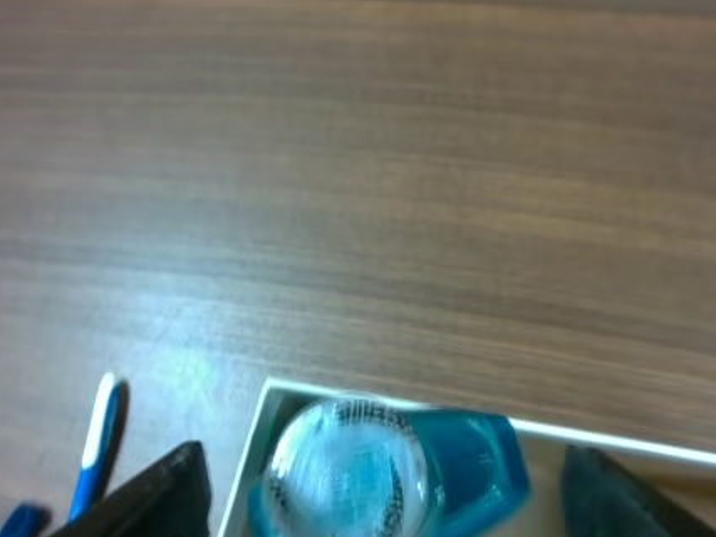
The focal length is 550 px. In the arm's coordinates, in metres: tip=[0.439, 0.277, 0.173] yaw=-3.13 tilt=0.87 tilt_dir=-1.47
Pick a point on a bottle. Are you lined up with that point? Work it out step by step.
Bottle: at (389, 480)
Where the gripper would land, going straight down: (401, 473)
Gap right in the picture ≈ -0.002 m
Gap up in the picture ≈ -0.002 m
Picture right, in the arm's axes = (cos(yaw), sin(yaw)) = (cos(-3.13), sin(-3.13)) = (-1.000, -0.012)
Picture up, in the arm's axes = (-sin(yaw), cos(yaw)) = (0.012, -1.000)
Move = gap right · picture right + gap up · picture up = -0.002 · (-1.000, -0.012) + (-0.002) · (0.012, -1.000) = (0.002, 0.002) m
Target = tip + move = (0.439, 0.277) + (0.002, 0.002) = (0.441, 0.279) m
Length of the move = √(0.002² + 0.002²) = 0.003 m
Lined up (within 0.02 m)? 0.003 < 0.02, so yes
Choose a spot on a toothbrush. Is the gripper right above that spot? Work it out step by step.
Toothbrush: at (104, 440)
Where the gripper would land, going straight down: (401, 473)
Gap right in the picture ≈ -0.179 m
Gap up in the picture ≈ 0.031 m
Picture right, in the arm's axes = (cos(yaw), sin(yaw)) = (cos(-3.13), sin(-3.13)) = (-1.000, -0.012)
Picture up, in the arm's axes = (-sin(yaw), cos(yaw)) = (0.012, -1.000)
Move = gap right · picture right + gap up · picture up = -0.179 · (-1.000, -0.012) + 0.031 · (0.012, -1.000) = (0.179, -0.029) m
Target = tip + move = (0.439, 0.277) + (0.179, -0.029) = (0.618, 0.248) m
Length of the move = √(0.179² + (-0.029)²) = 0.181 m
Lined up (within 0.02 m)? 0.181 ≥ 0.02, so no
